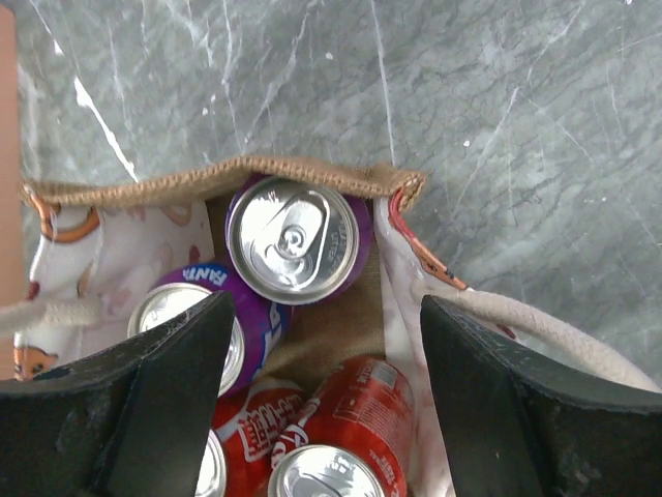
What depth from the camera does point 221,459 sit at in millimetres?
175

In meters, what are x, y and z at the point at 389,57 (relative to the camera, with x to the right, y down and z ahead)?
(0.039, -0.127, 0.264)

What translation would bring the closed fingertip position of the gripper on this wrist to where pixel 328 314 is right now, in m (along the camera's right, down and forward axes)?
(-0.002, 0.025, 0.136)

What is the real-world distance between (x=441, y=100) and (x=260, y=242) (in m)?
0.170

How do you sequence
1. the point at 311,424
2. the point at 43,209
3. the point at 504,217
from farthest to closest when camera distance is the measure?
1. the point at 504,217
2. the point at 311,424
3. the point at 43,209

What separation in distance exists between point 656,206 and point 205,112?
0.305 m

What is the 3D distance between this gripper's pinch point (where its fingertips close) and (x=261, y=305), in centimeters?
4.8

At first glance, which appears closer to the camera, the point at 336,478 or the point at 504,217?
the point at 336,478

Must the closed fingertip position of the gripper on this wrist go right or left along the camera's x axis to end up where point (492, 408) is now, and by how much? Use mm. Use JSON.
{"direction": "right", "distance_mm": 34}

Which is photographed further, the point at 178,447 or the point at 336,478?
the point at 336,478

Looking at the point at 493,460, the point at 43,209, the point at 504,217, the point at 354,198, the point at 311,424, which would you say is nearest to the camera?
the point at 493,460

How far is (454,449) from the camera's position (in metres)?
0.111

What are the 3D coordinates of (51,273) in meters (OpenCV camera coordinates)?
(-0.100, 0.008, 0.143)

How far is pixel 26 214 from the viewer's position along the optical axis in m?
0.300

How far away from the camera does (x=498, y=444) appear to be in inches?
3.33

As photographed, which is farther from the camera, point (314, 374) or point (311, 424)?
point (314, 374)

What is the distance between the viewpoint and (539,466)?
0.069 metres

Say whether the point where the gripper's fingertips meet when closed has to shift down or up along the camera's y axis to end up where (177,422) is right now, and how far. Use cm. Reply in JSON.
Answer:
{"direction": "down", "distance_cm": 2.2}

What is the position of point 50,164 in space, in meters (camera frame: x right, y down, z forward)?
(-0.206, -0.064, 0.295)

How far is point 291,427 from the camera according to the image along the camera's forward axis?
0.192 metres

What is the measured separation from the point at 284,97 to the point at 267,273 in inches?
6.07

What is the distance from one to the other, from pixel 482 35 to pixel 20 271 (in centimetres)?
36.8

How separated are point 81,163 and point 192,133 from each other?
8.8 cm

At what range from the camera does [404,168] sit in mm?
271

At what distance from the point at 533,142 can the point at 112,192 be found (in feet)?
0.808

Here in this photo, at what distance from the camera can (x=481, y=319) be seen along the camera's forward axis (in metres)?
0.135

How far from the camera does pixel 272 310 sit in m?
0.193
